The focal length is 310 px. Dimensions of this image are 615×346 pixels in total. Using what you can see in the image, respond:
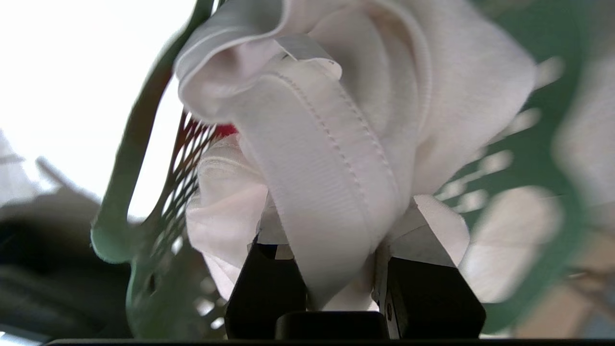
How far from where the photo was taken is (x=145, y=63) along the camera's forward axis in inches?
18.51

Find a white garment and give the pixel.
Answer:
[337, 143]
